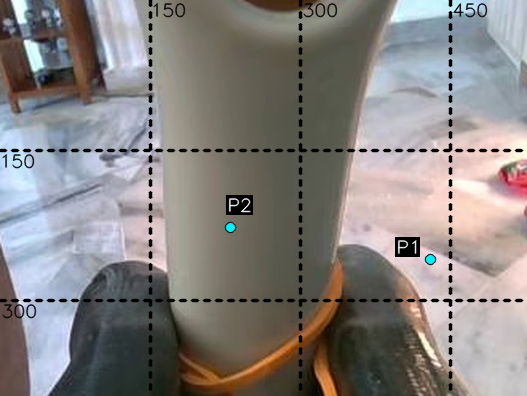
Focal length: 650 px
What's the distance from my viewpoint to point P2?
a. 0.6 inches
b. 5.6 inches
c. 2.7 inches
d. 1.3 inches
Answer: c
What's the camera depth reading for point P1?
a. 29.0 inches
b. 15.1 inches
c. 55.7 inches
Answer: c
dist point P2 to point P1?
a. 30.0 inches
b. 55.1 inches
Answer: b
